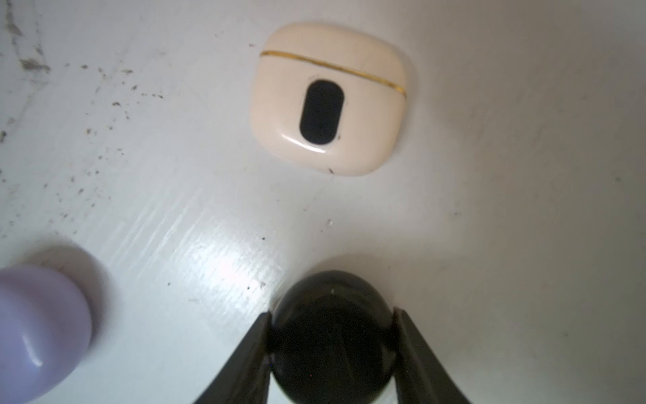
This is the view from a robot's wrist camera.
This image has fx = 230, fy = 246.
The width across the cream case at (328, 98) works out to 5.1 centimetres.
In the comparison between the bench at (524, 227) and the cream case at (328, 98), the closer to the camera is the cream case.
